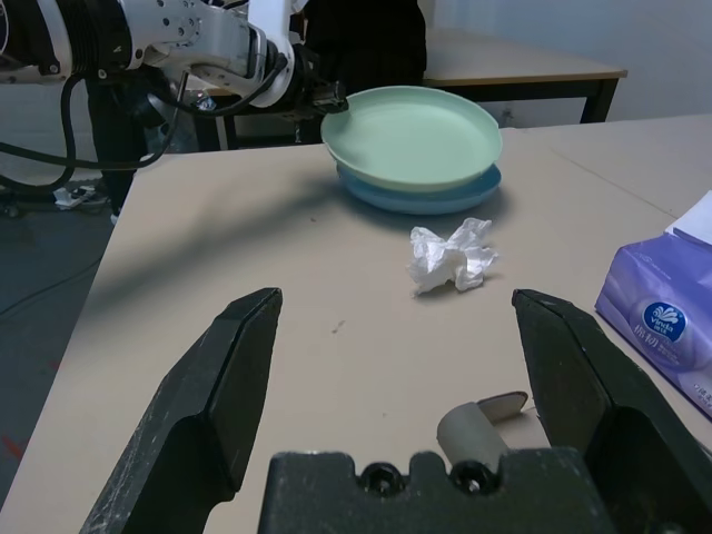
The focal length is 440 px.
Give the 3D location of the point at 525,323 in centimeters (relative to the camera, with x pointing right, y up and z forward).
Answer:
(4.3, -1.5, 11.1)

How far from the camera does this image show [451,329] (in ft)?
1.002

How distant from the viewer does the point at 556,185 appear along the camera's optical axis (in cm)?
53.2

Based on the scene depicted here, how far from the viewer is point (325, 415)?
0.242 meters

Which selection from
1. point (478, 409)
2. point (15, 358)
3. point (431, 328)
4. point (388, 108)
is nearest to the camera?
point (478, 409)

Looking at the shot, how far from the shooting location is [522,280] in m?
0.358

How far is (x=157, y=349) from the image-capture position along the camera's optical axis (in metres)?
0.279

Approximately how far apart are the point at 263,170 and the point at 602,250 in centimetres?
38.4

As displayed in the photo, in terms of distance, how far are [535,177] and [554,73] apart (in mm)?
828

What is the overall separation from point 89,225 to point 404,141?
6.845 feet

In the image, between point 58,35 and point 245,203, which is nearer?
point 58,35

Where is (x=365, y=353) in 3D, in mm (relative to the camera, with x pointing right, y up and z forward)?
(6, -57, 284)

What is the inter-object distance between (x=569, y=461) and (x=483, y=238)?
36.8 cm

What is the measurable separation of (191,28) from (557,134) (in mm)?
613

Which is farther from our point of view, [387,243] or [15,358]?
[15,358]

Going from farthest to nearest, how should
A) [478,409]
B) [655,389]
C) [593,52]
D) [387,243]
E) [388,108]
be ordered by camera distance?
[593,52] > [388,108] > [387,243] > [478,409] > [655,389]

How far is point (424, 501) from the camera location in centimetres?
5.5

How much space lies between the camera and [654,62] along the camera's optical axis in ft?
4.966

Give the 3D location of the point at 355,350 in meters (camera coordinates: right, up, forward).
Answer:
(0.000, -0.056, 0.285)

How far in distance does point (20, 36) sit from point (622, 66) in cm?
194.0

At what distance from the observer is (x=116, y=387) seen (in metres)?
0.252

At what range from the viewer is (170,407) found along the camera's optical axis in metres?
0.076

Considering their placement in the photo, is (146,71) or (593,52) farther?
(593,52)
